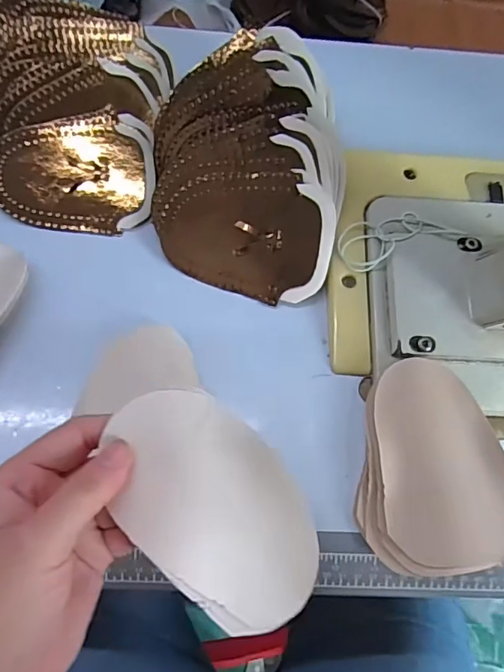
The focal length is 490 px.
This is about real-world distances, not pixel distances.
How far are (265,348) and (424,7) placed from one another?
2.059 feet

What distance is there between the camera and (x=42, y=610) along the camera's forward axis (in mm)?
184

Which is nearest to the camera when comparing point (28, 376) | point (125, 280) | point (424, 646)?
point (28, 376)

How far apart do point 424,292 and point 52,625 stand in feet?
1.021

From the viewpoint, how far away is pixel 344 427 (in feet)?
1.120

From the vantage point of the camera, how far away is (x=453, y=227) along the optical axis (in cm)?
39.4

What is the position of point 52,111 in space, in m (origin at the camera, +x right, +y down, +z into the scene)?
(-0.164, -0.184, 0.400)

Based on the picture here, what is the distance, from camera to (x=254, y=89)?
37.7cm

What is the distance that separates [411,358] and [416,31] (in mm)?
555

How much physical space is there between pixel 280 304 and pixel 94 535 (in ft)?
0.699

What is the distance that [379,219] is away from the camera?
15.42 inches

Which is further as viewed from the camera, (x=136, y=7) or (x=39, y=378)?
(x=136, y=7)

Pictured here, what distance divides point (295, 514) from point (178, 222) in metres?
0.235

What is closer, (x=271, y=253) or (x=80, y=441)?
(x=80, y=441)

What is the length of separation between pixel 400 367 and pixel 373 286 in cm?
6.9

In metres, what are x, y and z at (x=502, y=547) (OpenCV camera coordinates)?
(0.156, 0.132, 0.304)

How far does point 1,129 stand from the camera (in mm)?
392

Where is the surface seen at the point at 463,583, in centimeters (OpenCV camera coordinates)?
(13.8, 16.2, 31.9)

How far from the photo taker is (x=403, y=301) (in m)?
0.368

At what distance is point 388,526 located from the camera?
0.304 m

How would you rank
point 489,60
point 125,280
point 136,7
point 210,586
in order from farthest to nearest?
point 136,7, point 489,60, point 125,280, point 210,586

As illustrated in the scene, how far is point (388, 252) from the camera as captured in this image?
1.246ft
